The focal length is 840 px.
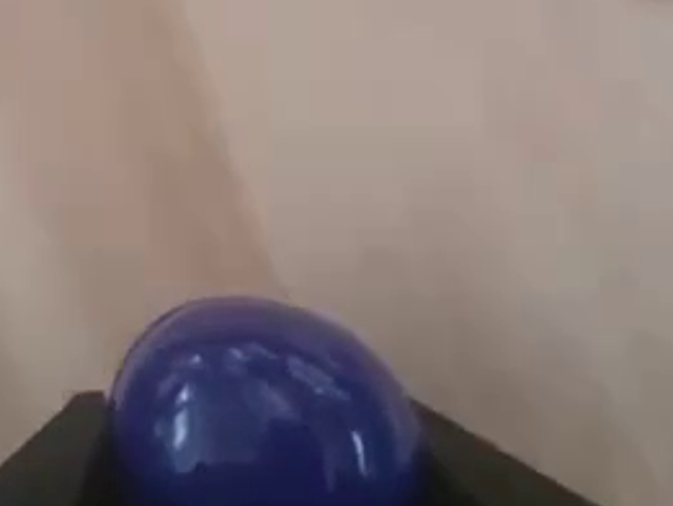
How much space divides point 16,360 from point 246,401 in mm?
79

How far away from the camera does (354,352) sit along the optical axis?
3.41 inches

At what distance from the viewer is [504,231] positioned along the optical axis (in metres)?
0.14

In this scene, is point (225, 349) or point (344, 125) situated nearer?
point (225, 349)

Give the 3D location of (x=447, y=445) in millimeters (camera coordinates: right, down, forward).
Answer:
(11, 20, 90)

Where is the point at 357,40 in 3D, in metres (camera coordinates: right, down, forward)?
(0.003, -0.034, 0.139)

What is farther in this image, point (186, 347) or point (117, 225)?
point (117, 225)

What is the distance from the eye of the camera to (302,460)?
0.251 ft

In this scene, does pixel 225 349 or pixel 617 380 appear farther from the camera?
pixel 617 380

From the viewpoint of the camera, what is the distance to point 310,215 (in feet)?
0.46

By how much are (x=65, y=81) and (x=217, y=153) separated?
0.099ft

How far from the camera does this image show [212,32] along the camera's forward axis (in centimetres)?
14.1

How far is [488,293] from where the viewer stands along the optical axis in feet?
0.45

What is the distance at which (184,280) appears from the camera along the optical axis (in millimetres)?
139

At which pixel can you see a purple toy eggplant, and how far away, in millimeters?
[259, 455], 76 millimeters

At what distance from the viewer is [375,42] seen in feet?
0.46

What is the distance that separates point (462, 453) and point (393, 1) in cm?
7.9
